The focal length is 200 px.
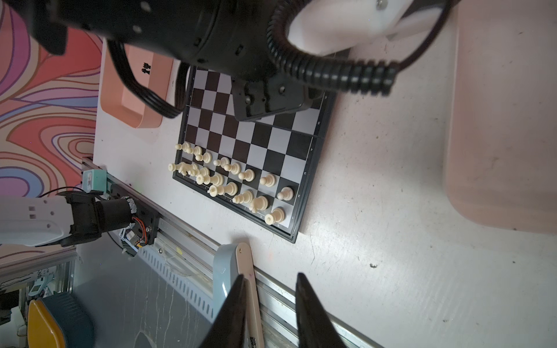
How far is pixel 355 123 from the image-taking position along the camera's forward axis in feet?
0.735

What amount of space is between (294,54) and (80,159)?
78.8 cm

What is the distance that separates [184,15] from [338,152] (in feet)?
0.643

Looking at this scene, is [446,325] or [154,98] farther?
[446,325]

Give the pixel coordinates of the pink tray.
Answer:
(135, 105)

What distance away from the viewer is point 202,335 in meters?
0.350

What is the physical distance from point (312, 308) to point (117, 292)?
639mm

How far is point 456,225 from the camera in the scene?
7.22 inches

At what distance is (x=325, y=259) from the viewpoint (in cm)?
24.4

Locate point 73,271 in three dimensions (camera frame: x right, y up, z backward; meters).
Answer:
(-0.642, -0.302, -0.643)

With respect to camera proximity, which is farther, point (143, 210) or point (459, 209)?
point (143, 210)

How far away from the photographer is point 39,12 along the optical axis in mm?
72

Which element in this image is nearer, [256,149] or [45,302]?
[256,149]

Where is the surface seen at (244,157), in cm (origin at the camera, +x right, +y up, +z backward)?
(-3.5, 2.2, -27.7)

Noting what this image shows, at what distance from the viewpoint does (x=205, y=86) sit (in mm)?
311

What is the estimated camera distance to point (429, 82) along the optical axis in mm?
191

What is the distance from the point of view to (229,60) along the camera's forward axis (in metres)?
0.111

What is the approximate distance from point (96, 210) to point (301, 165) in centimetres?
40.6
